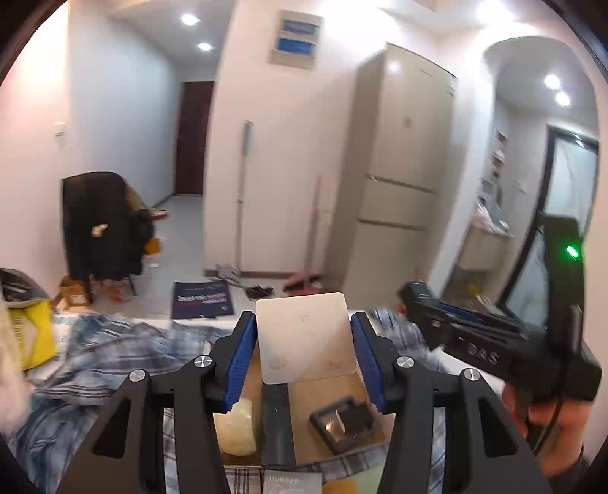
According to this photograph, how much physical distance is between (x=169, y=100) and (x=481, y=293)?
522.1cm

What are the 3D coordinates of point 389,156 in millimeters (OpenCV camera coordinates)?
(457, -533, 1108)

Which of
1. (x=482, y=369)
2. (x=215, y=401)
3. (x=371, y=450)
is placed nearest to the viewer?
(x=215, y=401)

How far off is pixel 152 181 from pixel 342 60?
3.039 m

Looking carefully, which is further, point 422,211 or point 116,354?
point 422,211

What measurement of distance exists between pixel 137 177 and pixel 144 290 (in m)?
1.839

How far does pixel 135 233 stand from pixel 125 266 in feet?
0.741

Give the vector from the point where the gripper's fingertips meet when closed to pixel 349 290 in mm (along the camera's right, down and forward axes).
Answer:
(289, 181, 1345)

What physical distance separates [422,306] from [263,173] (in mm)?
1511

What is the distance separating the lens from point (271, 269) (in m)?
1.846

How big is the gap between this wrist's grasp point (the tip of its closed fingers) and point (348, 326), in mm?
27

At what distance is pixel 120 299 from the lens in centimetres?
126.6

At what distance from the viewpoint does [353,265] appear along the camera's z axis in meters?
1.394

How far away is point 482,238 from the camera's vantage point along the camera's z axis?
154.6 centimetres

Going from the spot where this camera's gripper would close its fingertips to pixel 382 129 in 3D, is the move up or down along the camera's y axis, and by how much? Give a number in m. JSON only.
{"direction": "up", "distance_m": 0.693}

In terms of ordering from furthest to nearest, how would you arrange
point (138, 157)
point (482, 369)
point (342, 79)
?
point (138, 157)
point (342, 79)
point (482, 369)

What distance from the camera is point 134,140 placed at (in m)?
2.034

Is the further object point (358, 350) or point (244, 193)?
point (244, 193)

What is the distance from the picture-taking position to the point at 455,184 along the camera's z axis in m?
1.361

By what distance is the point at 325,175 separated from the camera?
1576 millimetres

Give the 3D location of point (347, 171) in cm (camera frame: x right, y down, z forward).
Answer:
(28.4, -55.6, 144.2)

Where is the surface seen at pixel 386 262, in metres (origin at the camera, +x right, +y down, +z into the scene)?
(0.523, 0.035, 1.418)

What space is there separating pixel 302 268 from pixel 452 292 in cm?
167.1

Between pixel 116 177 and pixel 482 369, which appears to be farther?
pixel 116 177

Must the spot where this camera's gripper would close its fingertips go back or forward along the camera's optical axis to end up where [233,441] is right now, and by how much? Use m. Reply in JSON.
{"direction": "forward", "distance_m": 0.041}

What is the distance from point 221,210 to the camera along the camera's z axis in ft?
5.141

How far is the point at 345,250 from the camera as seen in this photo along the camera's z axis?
1437 mm
